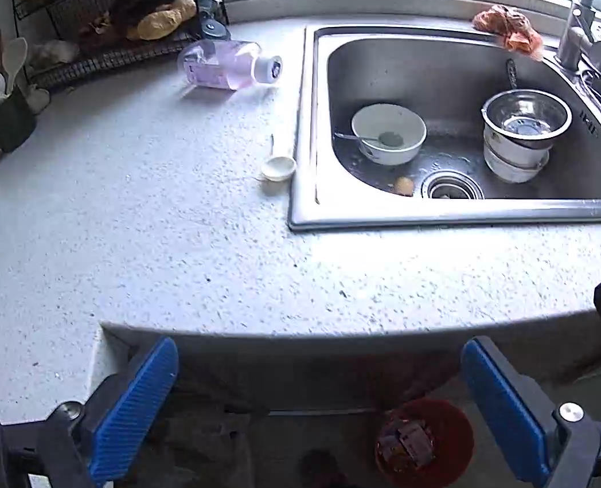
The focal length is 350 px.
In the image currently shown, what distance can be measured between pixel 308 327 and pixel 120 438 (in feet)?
0.537

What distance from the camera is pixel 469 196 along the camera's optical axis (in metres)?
0.511

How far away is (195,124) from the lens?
0.364 meters

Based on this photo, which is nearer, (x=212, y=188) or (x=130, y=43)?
(x=212, y=188)

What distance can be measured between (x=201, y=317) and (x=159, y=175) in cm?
16.3

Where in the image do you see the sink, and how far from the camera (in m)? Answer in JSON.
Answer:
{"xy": [306, 125], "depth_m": 0.335}

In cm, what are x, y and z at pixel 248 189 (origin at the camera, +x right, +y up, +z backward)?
(-4.6, 4.7, -29.8)

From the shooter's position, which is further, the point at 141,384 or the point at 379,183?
the point at 379,183

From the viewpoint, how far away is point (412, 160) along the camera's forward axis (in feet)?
1.821

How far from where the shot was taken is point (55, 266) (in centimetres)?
27.6

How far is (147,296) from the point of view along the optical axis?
0.822 ft

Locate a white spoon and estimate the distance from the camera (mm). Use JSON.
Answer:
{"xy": [278, 166], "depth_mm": 296}

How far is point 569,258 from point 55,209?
19.88 inches

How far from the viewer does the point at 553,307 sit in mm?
206

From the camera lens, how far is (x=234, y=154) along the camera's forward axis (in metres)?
0.326

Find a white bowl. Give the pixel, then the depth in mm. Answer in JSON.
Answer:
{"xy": [389, 133], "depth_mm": 563}

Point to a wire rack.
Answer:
(111,10)

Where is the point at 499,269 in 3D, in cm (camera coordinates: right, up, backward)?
(14.7, -2.0, -23.0)

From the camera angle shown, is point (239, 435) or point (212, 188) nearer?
point (212, 188)

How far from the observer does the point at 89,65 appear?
1.486ft

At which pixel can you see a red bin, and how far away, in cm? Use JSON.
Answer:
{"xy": [426, 446], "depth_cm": 71.5}

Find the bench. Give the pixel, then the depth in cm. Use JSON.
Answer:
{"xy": [128, 222], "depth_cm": 29.4}

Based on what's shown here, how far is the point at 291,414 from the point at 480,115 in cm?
81.4
